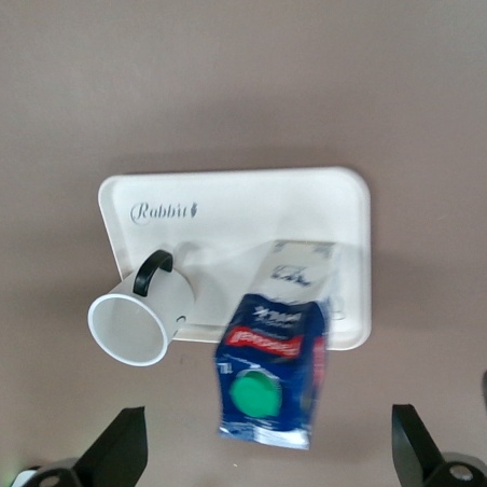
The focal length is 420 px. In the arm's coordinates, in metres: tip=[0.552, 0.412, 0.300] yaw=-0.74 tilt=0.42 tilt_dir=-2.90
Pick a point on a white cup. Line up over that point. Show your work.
White cup: pixel (135, 320)
Going straight down, the gripper lands at: (352, 193)
Gap right in the picture ~ -0.240 m
Gap up in the picture ~ -0.153 m
Picture right, in the arm's axes = (cos(yaw), sin(yaw)) = (cos(-0.74), sin(-0.74)) = (0.738, -0.674)
Picture up, in the arm's axes = (-sin(yaw), cos(yaw)) = (0.674, 0.738)
Move = gap right * picture right + gap up * picture up = -0.240 * (0.738, -0.674) + (-0.153) * (0.674, 0.738) = (-0.280, 0.049) m
Goal = tip + move = (0.552, 0.412) + (-0.280, 0.049) = (0.272, 0.461) m
Length of the move = sqrt((-0.280)**2 + 0.049**2) = 0.284 m
Lined up before the move (within 0.02 m)? 0.284 >= 0.02, so no
